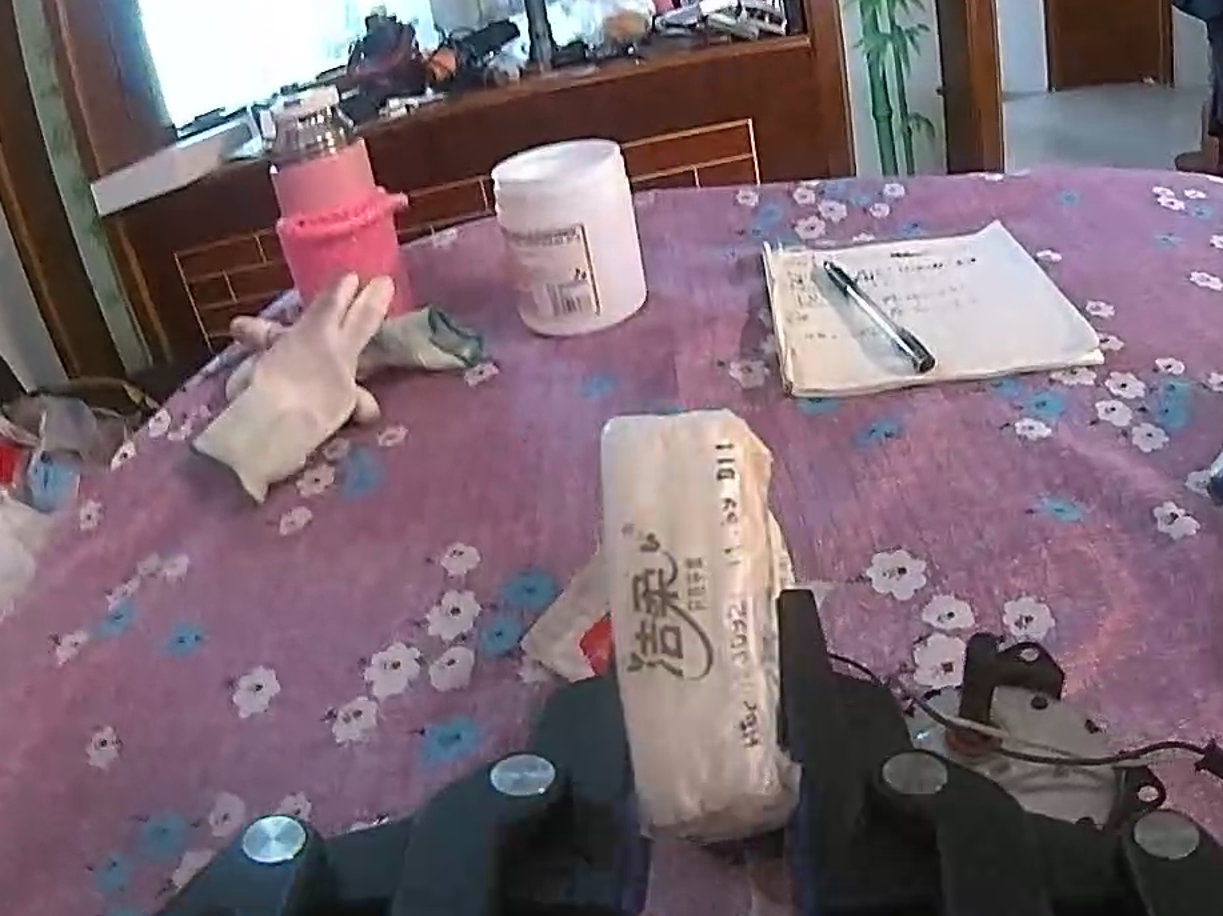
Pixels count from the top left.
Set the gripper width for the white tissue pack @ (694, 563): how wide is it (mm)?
About 18 mm, judging by the image.
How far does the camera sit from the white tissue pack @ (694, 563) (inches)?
I'd estimate 3.4 in.
